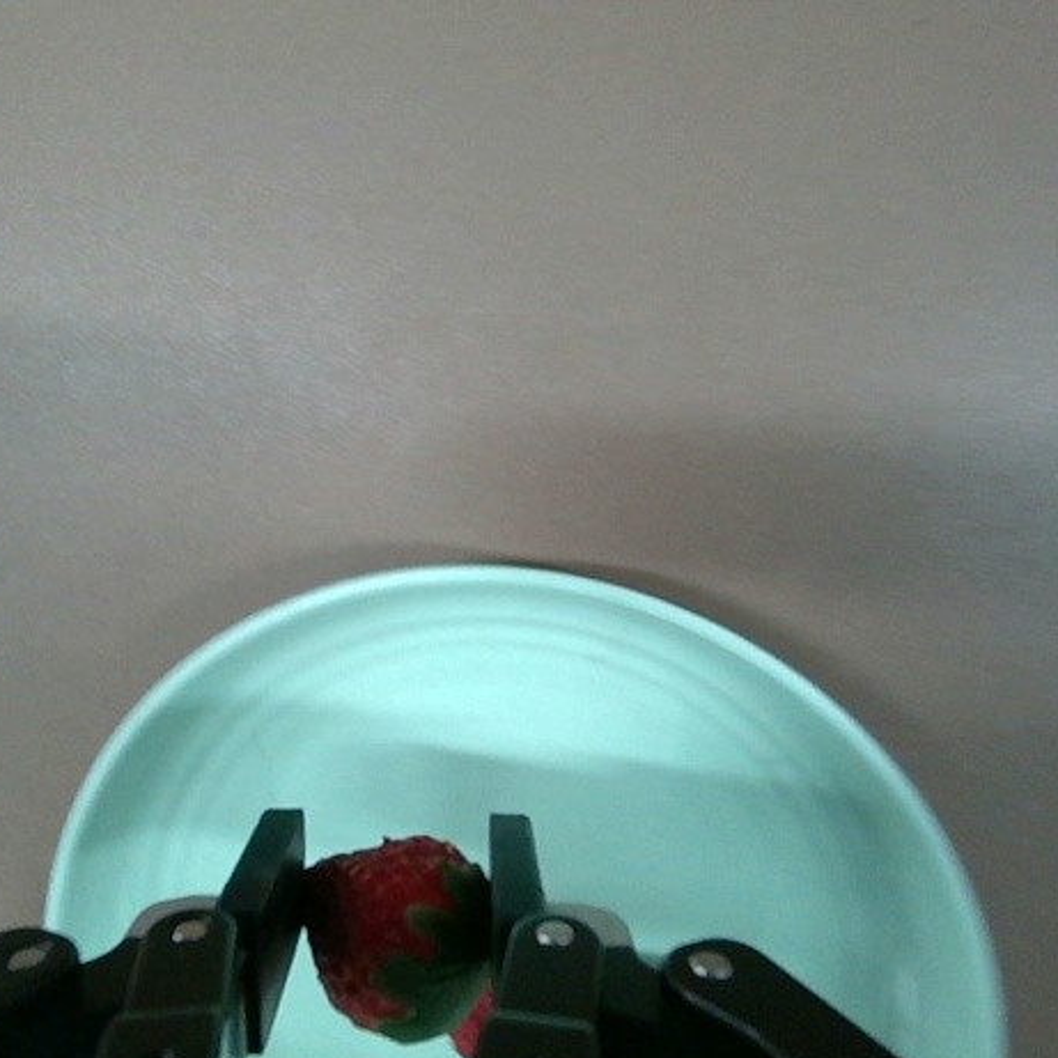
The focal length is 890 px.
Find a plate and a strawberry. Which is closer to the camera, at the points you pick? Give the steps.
Plate: pixel (705, 802), depth: about 19.2 cm
Strawberry: pixel (400, 907), depth: about 13.7 cm
Comparison: 13.7 < 19.2
Closer: strawberry
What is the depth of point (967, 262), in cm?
17.4
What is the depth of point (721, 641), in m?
0.167
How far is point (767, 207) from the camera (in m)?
0.178
